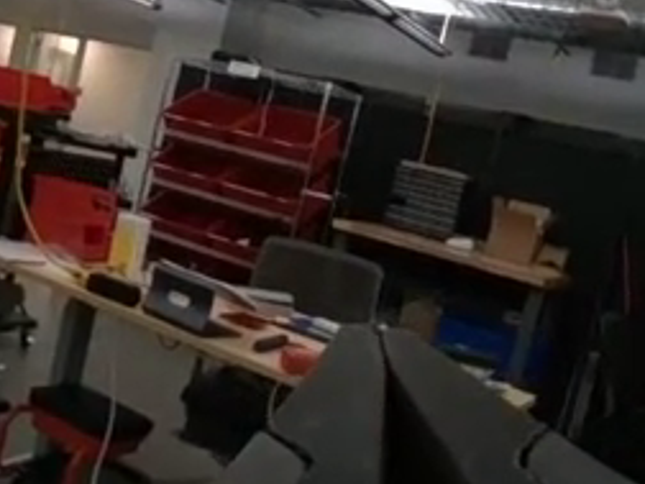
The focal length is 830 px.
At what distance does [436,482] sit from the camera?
7.6cm

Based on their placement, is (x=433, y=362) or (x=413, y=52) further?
(x=413, y=52)

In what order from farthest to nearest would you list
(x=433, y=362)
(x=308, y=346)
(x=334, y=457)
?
(x=308, y=346)
(x=433, y=362)
(x=334, y=457)

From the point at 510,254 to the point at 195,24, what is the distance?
8.360 feet

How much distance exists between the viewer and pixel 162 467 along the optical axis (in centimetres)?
304.0

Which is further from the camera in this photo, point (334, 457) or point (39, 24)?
point (39, 24)

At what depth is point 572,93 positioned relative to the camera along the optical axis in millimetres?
5065

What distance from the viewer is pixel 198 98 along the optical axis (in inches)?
216.61

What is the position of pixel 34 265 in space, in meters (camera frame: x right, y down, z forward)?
(-0.906, 0.072, 2.581)

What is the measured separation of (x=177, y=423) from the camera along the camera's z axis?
2913 mm

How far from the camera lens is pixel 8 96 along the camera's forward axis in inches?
110.92

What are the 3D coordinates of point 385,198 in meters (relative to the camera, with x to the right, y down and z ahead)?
(0.388, -0.273, 5.209)

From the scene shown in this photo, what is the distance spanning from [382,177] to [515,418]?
5.195 metres

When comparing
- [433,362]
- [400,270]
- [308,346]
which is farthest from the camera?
[400,270]

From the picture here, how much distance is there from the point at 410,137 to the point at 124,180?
2.482 metres

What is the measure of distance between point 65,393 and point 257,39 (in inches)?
129.71

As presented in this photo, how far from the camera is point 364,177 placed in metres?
5.272

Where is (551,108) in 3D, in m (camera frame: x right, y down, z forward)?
(1.393, -0.813, 5.077)

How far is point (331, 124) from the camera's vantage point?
5.222 m

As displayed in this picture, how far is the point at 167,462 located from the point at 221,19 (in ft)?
11.006

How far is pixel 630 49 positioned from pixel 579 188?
0.953 m

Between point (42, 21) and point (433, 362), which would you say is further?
point (42, 21)

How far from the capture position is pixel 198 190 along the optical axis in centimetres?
530.1
